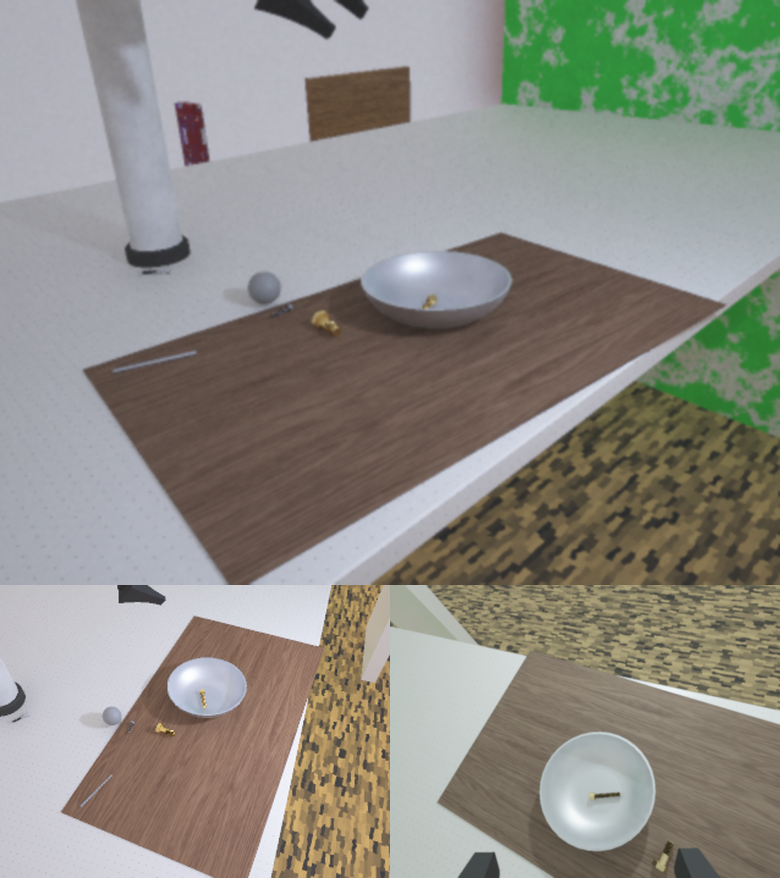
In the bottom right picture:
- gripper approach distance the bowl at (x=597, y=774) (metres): 0.27
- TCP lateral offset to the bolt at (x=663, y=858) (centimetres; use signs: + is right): 11
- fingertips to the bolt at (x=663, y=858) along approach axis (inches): 6
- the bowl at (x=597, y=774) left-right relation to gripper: right
